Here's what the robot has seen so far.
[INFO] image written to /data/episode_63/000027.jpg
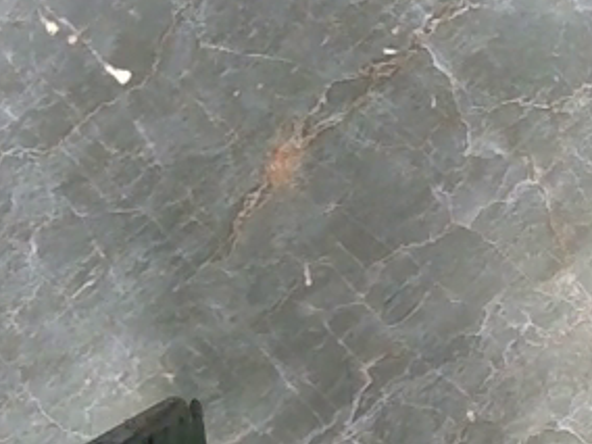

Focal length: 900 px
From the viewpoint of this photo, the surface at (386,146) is 301 mm away.
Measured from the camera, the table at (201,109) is 301 mm away.
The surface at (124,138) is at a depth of 300 mm.
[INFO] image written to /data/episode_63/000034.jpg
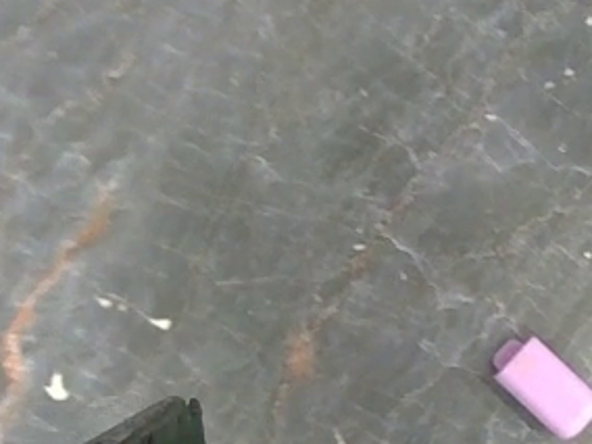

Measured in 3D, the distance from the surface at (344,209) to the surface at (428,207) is 35 mm.
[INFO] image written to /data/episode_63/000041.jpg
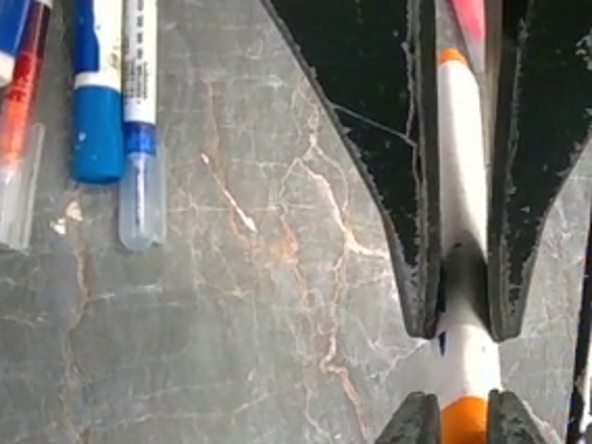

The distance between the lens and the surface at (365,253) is 355 mm.
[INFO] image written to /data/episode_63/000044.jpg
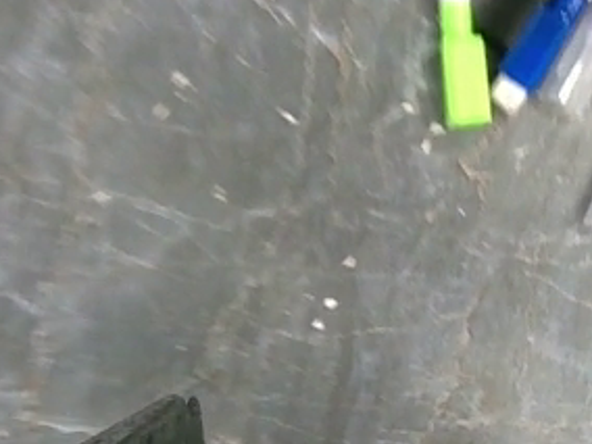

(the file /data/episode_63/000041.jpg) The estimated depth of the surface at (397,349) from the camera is 351 mm.
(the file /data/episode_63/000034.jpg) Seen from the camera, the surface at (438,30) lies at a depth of 395 mm.
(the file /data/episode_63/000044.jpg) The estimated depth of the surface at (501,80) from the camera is 256 mm.
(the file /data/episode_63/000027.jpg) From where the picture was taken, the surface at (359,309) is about 298 mm away.
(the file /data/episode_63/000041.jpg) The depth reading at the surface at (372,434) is 341 mm.
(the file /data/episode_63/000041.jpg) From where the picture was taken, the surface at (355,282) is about 351 mm away.
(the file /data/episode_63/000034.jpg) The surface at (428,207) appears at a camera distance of 379 mm.
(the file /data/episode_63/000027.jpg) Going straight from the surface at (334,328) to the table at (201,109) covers 82 mm.
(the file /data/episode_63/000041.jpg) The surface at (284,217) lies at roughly 348 mm from the camera.
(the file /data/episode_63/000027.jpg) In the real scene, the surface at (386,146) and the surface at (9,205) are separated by 118 mm, point to point.
